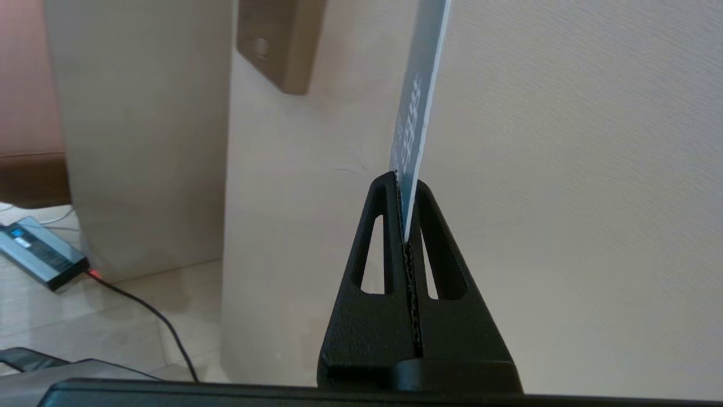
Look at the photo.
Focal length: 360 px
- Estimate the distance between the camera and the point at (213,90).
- Measured from the camera, the point at (213,90) is 736 mm away.
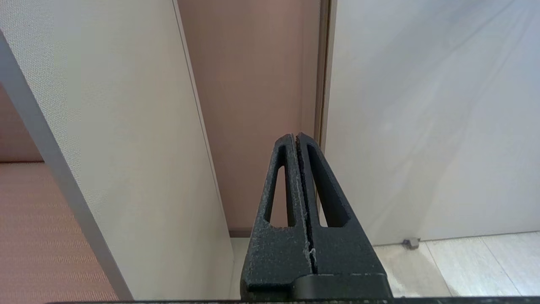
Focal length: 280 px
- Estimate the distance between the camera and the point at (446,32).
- Measured from the camera, the point at (446,32) is 639 mm away.
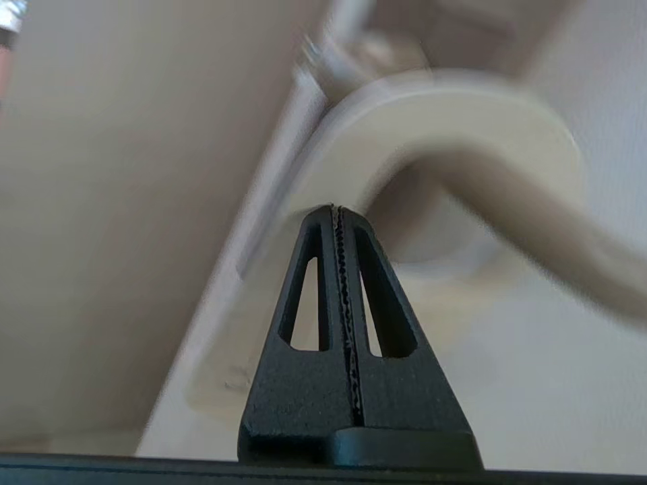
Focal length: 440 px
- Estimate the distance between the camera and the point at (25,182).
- Measured from the camera, the point at (25,182) is 551 mm away.
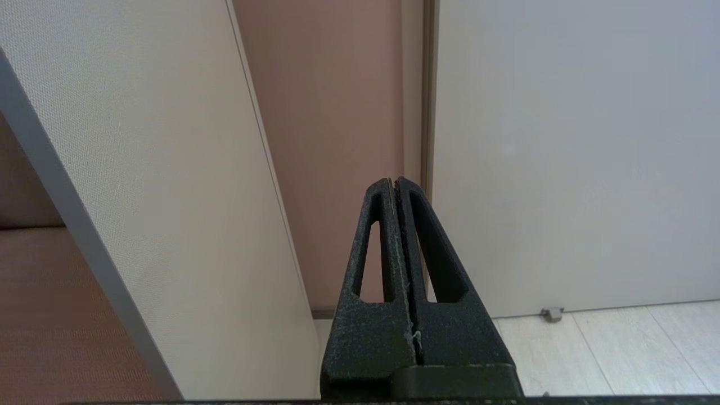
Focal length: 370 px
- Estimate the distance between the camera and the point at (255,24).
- Measured from the camera, the point at (255,24) is 646 mm away.
